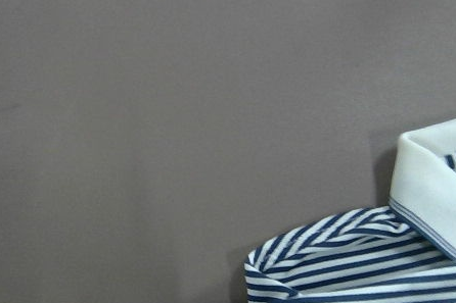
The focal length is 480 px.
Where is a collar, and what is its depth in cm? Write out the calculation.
Position in the image: (431, 197)
Edge pixels: (445, 122), (445, 253)
Size in pixels = 253 − 122 = 131 px
Physical size ≈ 7.0 cm
Depth = focal length × physical size / size in pixels = 480 × 7.0 / 131 = 25.6 cm
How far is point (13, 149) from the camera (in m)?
0.265
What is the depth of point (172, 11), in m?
0.288
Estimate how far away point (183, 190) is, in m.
0.257
